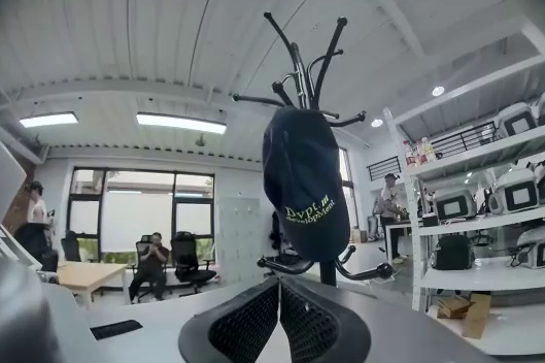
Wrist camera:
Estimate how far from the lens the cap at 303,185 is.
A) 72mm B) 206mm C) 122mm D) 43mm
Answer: B
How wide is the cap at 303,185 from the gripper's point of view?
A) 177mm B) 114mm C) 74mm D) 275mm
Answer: B
